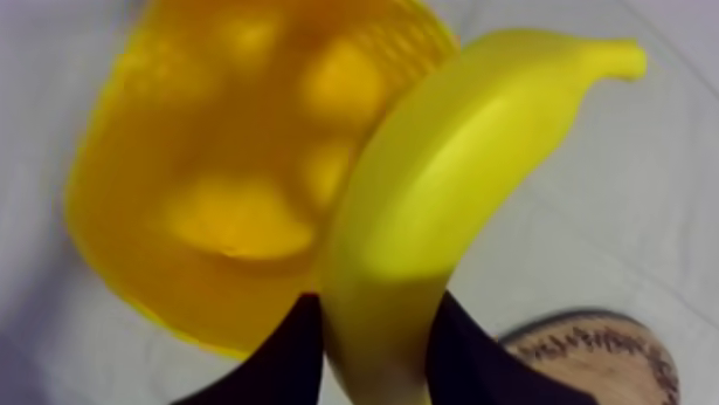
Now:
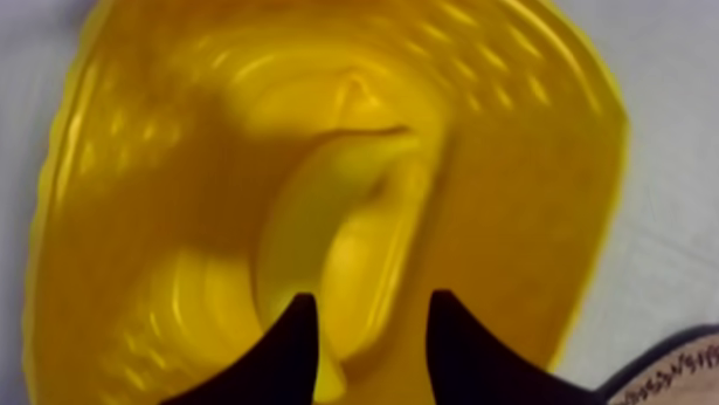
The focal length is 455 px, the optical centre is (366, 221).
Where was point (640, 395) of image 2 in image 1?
[532, 353]
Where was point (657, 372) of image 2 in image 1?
[550, 336]
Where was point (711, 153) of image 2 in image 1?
[624, 161]
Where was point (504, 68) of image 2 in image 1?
[412, 52]
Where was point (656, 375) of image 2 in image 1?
[549, 338]
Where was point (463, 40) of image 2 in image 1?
[389, 32]
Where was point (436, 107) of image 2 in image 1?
[378, 82]
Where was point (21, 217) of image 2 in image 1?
[75, 115]
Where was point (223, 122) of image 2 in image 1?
[232, 70]
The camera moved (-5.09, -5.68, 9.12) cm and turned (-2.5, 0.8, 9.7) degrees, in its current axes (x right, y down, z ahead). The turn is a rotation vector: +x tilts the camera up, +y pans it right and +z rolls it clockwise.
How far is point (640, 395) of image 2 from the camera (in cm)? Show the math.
Same point in image 1: (532, 353)
Lens distortion: too large to triangulate
Estimated depth ≈ 27.6 cm
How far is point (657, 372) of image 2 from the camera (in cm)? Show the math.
Same point in image 1: (550, 336)
Lens distortion: too large to triangulate
Estimated depth ≈ 27.3 cm
